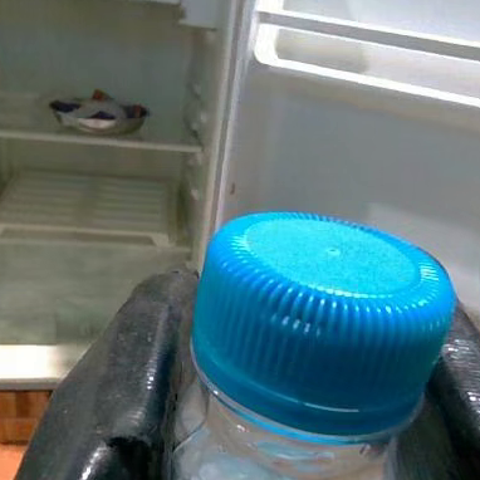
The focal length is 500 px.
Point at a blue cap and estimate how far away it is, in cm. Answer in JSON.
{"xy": [322, 318], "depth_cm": 5.7}
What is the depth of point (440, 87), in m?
0.469
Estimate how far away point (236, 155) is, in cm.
57.1
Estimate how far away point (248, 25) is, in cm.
51.0
